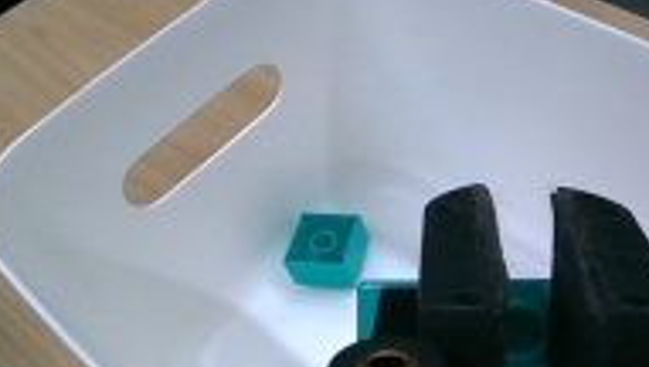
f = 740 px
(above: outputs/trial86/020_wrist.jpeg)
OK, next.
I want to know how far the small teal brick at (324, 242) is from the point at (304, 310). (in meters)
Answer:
roughly 0.034 metres
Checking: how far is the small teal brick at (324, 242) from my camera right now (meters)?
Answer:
roughly 0.366 metres
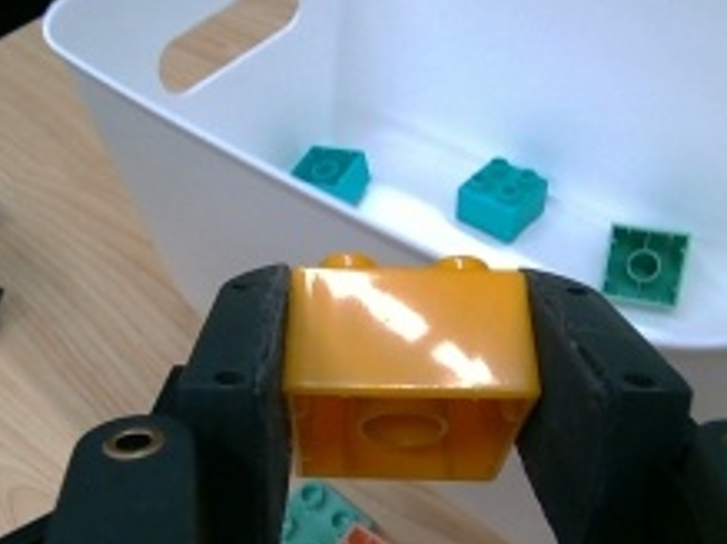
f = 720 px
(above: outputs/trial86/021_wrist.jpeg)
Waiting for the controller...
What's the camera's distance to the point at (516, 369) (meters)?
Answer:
roughly 0.093 metres
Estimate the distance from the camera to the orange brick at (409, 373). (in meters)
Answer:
roughly 0.092 metres
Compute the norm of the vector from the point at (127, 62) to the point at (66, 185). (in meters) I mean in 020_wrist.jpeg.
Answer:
roughly 0.048 metres
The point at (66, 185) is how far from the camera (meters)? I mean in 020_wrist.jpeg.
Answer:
roughly 0.282 metres
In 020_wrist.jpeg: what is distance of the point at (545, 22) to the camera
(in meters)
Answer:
roughly 0.254 metres
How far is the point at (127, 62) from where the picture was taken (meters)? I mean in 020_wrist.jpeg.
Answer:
roughly 0.280 metres
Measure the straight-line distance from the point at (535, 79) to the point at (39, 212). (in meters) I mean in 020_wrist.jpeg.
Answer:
roughly 0.184 metres
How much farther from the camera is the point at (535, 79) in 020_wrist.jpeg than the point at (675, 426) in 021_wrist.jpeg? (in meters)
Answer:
0.206 metres
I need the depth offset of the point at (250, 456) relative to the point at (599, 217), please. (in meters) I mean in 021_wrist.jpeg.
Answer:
roughly -0.274 metres
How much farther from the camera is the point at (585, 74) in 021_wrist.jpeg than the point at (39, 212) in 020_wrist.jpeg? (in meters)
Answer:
0.041 metres
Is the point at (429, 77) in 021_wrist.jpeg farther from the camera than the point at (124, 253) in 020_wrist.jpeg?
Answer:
yes
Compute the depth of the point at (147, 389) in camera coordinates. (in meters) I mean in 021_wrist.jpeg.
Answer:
roughly 0.321 metres
